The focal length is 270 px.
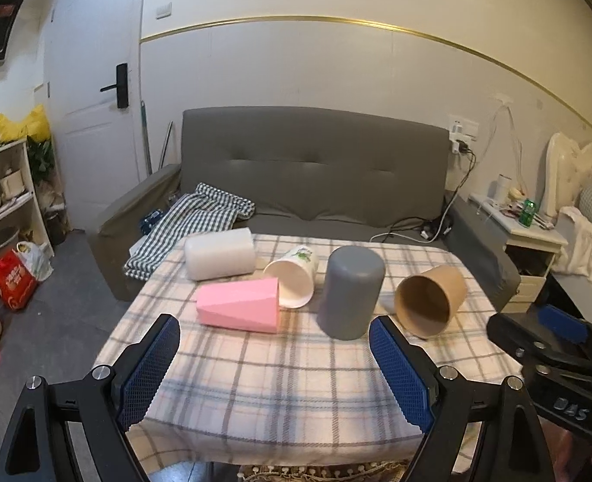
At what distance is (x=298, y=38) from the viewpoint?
88.2 centimetres

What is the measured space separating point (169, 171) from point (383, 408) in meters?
1.163

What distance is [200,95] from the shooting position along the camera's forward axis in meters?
1.032

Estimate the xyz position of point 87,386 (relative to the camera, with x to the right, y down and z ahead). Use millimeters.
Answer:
(-62, 44, 52)

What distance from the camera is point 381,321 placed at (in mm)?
105

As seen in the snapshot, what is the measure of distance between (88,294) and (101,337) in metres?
0.324

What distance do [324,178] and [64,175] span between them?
1741 millimetres

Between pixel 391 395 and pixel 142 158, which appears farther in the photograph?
pixel 142 158

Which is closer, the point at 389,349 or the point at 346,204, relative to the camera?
the point at 389,349

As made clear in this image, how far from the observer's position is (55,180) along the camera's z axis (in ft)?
4.223

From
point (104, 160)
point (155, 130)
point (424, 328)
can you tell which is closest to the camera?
point (424, 328)

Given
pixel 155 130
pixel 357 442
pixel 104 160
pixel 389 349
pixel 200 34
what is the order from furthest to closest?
pixel 104 160 → pixel 155 130 → pixel 200 34 → pixel 357 442 → pixel 389 349

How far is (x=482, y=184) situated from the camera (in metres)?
1.084

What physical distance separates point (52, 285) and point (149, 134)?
994mm

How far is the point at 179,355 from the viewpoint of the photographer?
10.51 inches

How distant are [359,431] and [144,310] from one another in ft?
1.017

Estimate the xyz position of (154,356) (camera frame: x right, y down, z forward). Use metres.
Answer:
(-0.049, 0.041, 0.078)

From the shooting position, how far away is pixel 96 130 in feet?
3.696

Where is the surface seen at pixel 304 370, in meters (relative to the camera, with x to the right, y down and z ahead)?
(0.012, 0.142, 0.270)

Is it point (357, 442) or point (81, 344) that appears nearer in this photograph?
point (357, 442)

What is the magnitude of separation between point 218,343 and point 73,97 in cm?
175.9

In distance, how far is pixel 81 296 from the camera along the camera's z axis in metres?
0.956

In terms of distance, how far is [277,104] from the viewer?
3.389 ft
